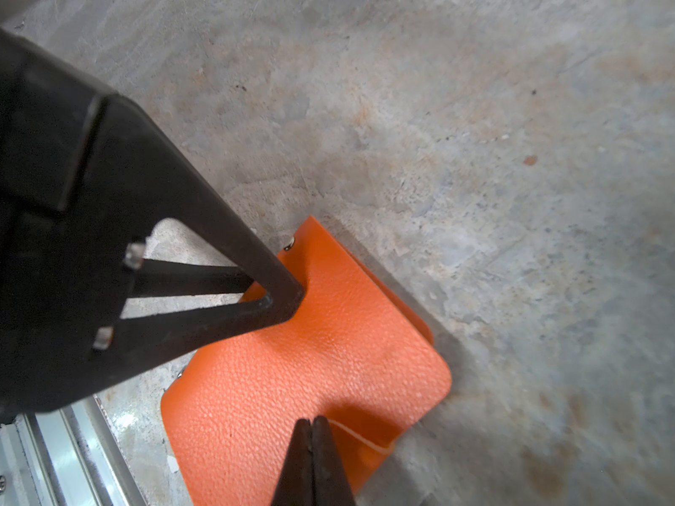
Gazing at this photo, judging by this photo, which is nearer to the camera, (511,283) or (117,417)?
(511,283)

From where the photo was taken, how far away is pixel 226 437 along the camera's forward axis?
4.11 inches

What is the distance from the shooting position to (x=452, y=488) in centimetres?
9.4

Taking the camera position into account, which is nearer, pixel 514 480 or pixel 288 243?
pixel 514 480

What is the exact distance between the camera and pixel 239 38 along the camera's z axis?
0.574 feet

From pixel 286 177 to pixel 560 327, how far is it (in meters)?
0.121

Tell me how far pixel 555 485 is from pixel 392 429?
0.049 metres

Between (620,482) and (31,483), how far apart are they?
0.280 m

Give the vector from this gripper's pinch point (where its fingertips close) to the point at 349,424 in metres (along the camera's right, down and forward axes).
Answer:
(0.015, -0.002, 0.004)

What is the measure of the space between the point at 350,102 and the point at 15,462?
0.927 feet

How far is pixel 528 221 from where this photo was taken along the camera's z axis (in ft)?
0.352

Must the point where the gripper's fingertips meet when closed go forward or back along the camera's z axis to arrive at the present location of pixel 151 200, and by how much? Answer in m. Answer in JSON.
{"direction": "back", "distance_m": 0.037}

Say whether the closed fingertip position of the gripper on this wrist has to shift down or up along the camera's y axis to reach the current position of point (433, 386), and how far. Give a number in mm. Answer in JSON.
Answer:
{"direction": "up", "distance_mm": 17}

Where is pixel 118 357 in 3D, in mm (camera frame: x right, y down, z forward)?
(-53, 24, 62)

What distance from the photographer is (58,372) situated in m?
0.052

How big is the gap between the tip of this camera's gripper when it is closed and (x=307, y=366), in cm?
2.1

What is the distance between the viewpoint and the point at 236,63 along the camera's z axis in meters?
0.171

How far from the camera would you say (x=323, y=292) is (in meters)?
0.108

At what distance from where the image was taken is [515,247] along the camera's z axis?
107mm

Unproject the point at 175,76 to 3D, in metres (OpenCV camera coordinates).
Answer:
(-0.110, -0.110, 0.187)

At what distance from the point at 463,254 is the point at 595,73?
2.82 inches

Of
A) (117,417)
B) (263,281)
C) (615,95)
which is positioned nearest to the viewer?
(263,281)

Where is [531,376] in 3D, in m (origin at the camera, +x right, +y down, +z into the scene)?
(0.062, 0.038, 0.096)

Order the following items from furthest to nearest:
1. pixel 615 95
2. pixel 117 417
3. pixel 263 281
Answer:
pixel 117 417 → pixel 615 95 → pixel 263 281

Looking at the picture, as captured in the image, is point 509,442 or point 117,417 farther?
point 117,417

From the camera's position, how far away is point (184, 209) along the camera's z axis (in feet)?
0.193

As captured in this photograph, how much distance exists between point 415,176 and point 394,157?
0.013 m
